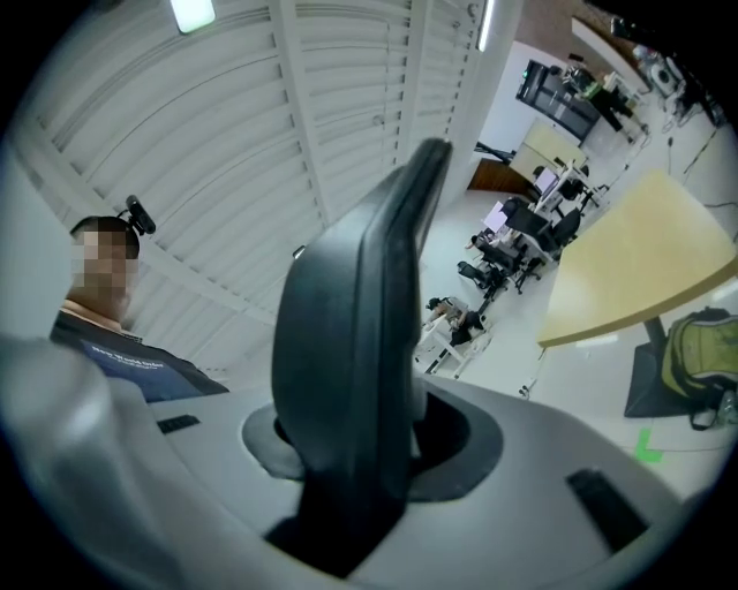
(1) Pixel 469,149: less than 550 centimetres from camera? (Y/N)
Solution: Y.
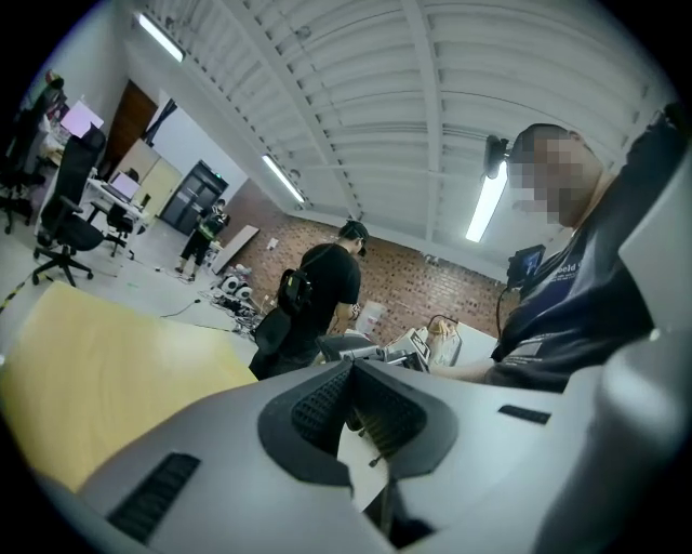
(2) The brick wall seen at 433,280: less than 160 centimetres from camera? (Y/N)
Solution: N.
